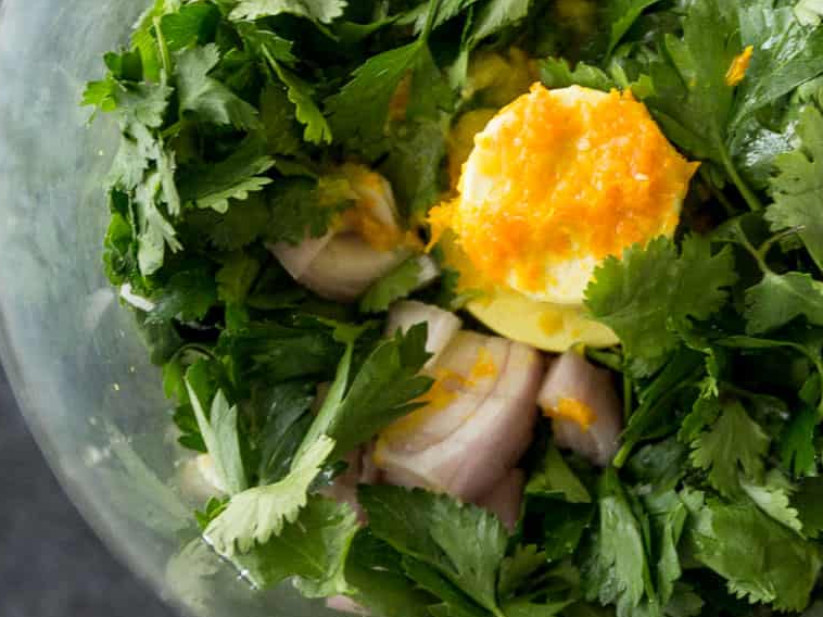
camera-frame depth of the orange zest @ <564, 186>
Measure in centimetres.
Estimated at 42.7 cm.

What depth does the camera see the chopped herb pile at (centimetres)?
Close to 42.5 cm.

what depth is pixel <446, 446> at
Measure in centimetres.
Looks like 43.8 cm.

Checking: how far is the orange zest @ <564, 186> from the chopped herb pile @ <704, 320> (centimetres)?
The distance is about 3.4 cm.

